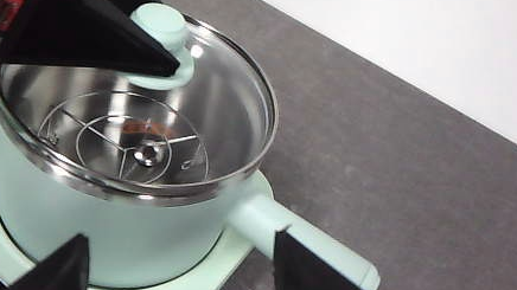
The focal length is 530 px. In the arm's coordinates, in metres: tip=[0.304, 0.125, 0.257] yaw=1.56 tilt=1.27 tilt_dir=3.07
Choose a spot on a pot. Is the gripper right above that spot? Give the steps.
Pot: at (138, 162)
Spot straight below the gripper: below the picture
Offset right in the picture: about 0.000 m
Offset up in the picture: about 0.173 m
Picture right, in the arm's axes = (cos(yaw), sin(yaw)) = (cos(1.56), sin(1.56)) = (0.011, 1.000)
Picture up, in the arm's axes = (-sin(yaw), cos(yaw)) = (-1.000, 0.011)
Move = offset right * picture right + offset up * picture up = 0.000 * (0.011, 1.000) + 0.173 * (-1.000, 0.011) = (-0.173, 0.002) m
Goal = tip + move = (0.304, 0.125) + (-0.173, 0.002) = (0.131, 0.127) m
Length of the move = sqrt((-0.173)^2 + 0.002^2) = 0.173 m
Lined up (within 0.02 m)? 0.173 >= 0.02, so no
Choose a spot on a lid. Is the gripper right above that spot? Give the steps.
Lid: at (132, 135)
Spot straight below the gripper: below the picture
Offset right in the picture: about -0.006 m
Offset up in the picture: about 0.193 m
Picture right, in the arm's axes = (cos(yaw), sin(yaw)) = (cos(1.56), sin(1.56)) = (0.011, 1.000)
Picture up, in the arm's axes = (-sin(yaw), cos(yaw)) = (-1.000, 0.011)
Move = offset right * picture right + offset up * picture up = -0.006 * (0.011, 1.000) + 0.193 * (-1.000, 0.011) = (-0.193, -0.004) m
Goal = tip + move = (0.304, 0.125) + (-0.193, -0.004) = (0.111, 0.121) m
Length of the move = sqrt((-0.193)^2 + (-0.004)^2) = 0.193 m
Lined up (within 0.02 m)? 0.193 >= 0.02, so no
